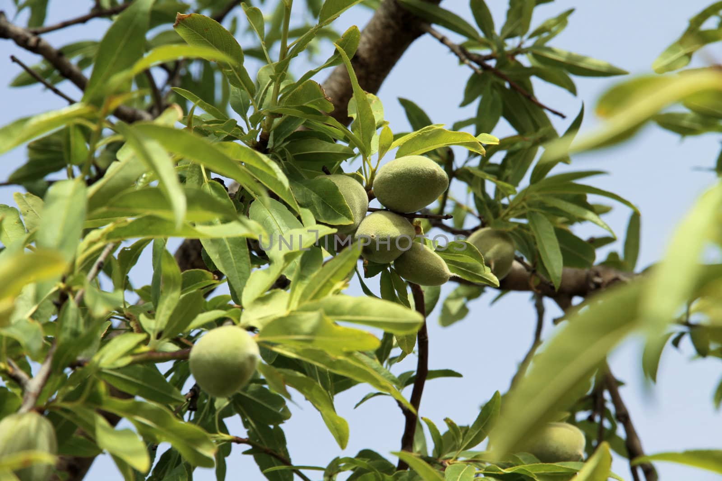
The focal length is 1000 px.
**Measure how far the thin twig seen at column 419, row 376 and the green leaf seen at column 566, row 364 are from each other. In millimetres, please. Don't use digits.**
two hundred sixty millimetres

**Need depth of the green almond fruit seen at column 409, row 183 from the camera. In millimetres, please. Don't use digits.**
four hundred sixty-three millimetres

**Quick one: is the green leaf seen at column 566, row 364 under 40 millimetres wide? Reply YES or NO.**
YES

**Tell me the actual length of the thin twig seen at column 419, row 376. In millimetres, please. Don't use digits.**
one hundred one millimetres

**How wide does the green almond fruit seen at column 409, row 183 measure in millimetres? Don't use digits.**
twenty-six millimetres

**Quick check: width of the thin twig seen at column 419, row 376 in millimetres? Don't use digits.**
five millimetres

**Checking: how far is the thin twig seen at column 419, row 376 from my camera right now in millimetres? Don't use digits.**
five hundred fifty-six millimetres

